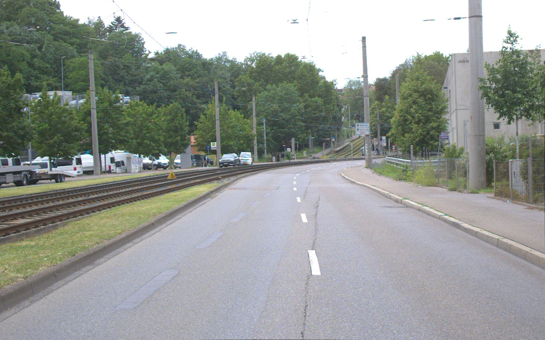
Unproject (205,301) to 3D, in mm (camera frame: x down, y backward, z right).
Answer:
(1377, -9945, -663)

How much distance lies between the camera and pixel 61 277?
36.7ft

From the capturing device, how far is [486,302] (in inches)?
393

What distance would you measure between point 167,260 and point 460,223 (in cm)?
843

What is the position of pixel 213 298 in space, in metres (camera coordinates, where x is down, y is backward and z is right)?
(1.37, -10.17, -0.60)

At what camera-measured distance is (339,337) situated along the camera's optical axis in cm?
802

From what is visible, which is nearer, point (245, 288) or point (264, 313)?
point (264, 313)

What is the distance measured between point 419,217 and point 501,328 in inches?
535

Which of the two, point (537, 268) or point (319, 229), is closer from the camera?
point (537, 268)

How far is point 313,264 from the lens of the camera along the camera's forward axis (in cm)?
1303

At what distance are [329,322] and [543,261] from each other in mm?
5555

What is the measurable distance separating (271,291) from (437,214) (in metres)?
13.0

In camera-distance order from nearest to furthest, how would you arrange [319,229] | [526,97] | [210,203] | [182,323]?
[182,323] < [319,229] < [210,203] < [526,97]

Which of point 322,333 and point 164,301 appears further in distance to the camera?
point 164,301

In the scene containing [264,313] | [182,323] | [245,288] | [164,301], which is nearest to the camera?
[182,323]

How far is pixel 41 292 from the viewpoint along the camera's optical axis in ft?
33.9

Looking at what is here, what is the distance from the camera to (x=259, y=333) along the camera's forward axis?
8207 mm

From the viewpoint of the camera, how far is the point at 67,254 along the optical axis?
1316cm

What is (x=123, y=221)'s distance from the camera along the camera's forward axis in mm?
20150

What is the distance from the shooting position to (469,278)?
11932 millimetres

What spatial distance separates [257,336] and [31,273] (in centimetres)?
407

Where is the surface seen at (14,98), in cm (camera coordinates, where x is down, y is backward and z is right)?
(-505, -7244, -1907)

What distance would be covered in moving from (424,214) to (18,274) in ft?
44.8
